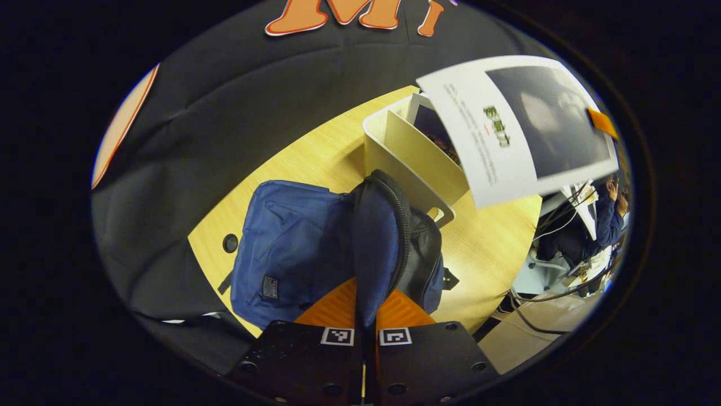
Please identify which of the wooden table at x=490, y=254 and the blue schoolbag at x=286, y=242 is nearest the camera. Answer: blue schoolbag
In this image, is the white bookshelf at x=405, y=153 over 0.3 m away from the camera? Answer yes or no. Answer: yes
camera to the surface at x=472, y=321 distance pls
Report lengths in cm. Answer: 28.4
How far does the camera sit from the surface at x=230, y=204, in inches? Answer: 16.3
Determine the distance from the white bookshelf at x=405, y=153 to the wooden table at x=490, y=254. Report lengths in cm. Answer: 35.6
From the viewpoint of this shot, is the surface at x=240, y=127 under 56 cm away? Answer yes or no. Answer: yes
